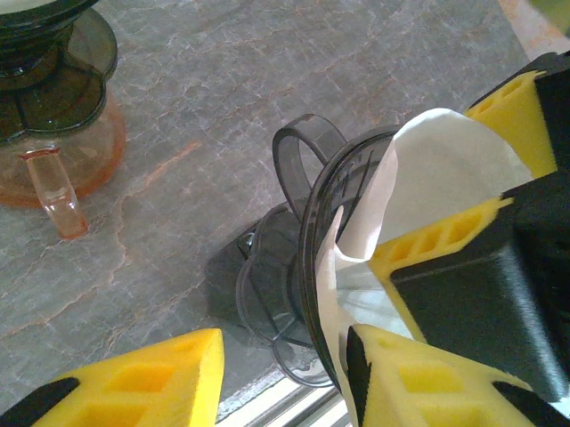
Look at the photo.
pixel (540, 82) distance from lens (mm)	133
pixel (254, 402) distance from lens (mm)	245
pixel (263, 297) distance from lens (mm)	162
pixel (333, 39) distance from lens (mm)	368
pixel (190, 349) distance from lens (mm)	77
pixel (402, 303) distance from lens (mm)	110
